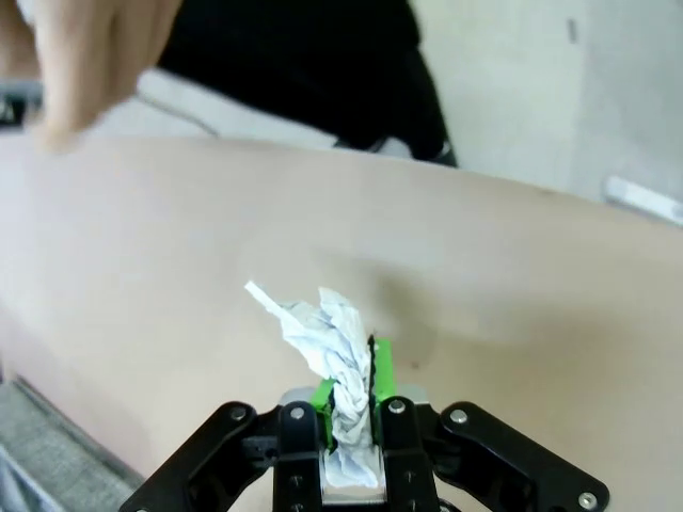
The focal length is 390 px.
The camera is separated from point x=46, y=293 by 30.2 cm.
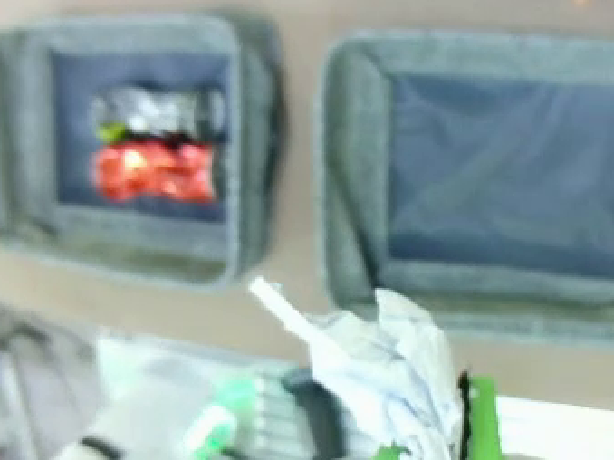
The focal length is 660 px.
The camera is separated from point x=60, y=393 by 205.3 cm.
